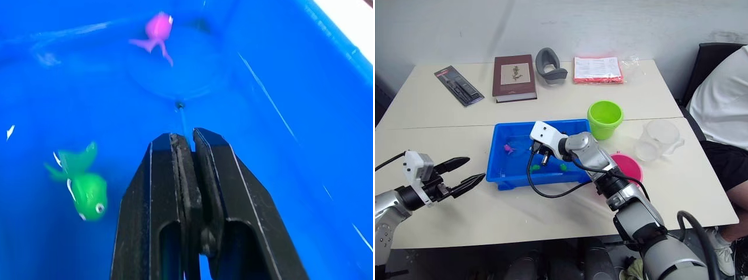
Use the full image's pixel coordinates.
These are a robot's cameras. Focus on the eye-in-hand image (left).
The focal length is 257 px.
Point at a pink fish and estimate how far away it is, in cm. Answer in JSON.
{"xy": [157, 30], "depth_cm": 17.6}
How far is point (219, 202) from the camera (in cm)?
6.0
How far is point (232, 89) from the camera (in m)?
0.185
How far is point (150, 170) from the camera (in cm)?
6.8
